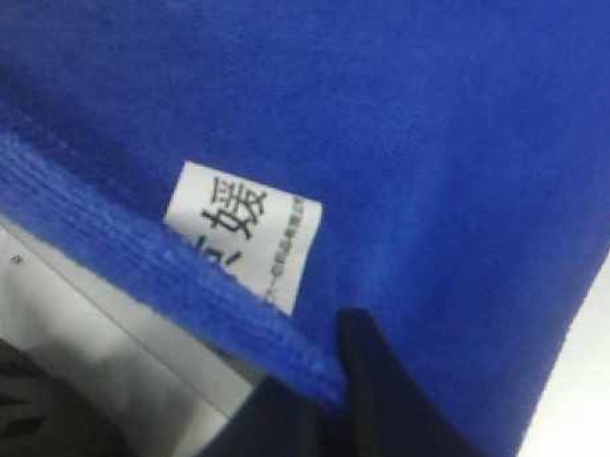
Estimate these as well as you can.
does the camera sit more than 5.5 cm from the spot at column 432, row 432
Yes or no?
Yes.

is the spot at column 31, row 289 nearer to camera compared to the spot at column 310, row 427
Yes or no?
No.

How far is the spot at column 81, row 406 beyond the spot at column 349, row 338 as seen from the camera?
53.3 cm.

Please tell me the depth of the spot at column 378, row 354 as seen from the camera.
10.0 cm.

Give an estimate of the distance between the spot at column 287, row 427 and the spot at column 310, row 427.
0.3 cm.

